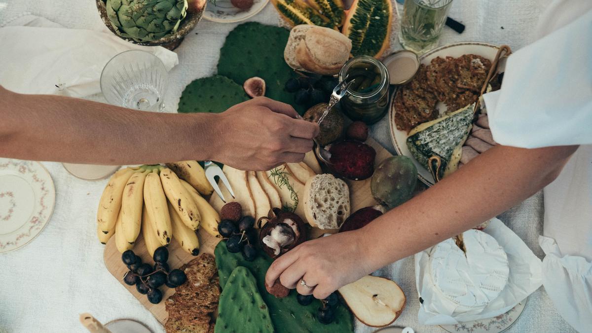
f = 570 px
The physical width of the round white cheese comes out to 4.3 inches.
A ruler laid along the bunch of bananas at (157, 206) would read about 6.5 inches.
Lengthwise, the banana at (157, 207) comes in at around 4.2 inches.
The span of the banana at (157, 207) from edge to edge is 1.2 inches.
